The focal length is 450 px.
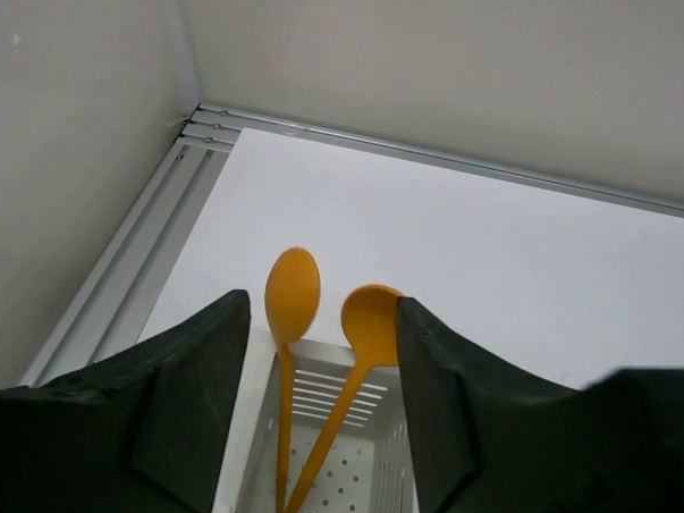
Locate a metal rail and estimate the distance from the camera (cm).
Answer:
[145, 263], 40.6 cm

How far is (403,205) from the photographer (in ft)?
1.621

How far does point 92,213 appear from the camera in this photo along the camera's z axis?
16.94 inches

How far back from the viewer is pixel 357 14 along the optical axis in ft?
1.565

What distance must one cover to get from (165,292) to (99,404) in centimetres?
34.4

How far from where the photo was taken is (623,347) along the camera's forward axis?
41.2 centimetres

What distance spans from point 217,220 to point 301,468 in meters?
0.250

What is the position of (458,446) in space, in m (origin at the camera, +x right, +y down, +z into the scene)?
(0.019, 0.031, 0.073)

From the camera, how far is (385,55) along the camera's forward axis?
50.7 cm

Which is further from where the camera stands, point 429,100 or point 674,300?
point 429,100

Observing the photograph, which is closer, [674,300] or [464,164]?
[674,300]

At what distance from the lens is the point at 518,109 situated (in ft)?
1.744

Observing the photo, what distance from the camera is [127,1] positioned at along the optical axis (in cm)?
41.5

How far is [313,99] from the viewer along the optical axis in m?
0.570

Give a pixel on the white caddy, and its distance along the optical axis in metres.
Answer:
(315,394), 0.250 metres

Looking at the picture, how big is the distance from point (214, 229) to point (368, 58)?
10.51 inches

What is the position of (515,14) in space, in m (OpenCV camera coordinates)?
(0.177, -0.247, 0.450)

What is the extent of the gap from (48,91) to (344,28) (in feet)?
0.993

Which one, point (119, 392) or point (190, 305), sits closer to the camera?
point (119, 392)
